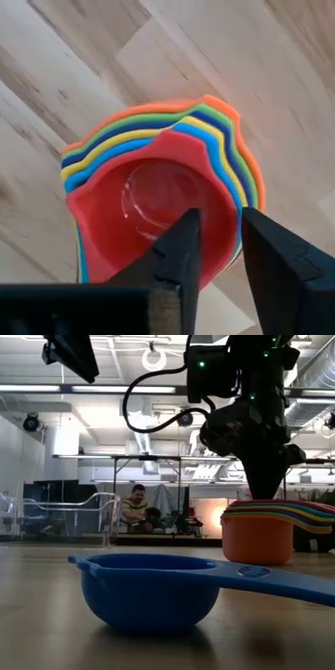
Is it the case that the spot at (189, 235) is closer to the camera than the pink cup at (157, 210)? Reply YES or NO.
YES.

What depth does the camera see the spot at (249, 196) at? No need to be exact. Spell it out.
One hundred fifteen millimetres.

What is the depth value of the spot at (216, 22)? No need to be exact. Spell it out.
One hundred forty-nine millimetres.

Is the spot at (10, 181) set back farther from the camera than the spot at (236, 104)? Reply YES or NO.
YES.

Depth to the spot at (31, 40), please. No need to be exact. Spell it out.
One hundred seventy millimetres.

